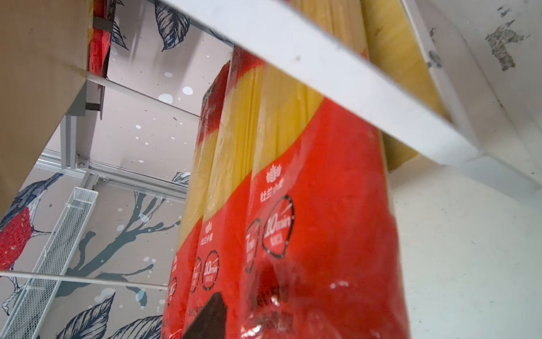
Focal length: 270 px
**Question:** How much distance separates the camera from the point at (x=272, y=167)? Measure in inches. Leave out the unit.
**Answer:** 4.3

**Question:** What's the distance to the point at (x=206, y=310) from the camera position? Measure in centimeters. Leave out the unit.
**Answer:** 8.7

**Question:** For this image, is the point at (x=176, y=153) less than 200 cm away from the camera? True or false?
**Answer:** True

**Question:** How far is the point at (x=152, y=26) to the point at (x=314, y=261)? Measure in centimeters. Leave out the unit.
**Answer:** 56.3

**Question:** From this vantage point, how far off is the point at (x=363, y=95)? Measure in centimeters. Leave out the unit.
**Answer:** 6.4

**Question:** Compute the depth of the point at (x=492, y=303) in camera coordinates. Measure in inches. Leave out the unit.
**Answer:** 7.3

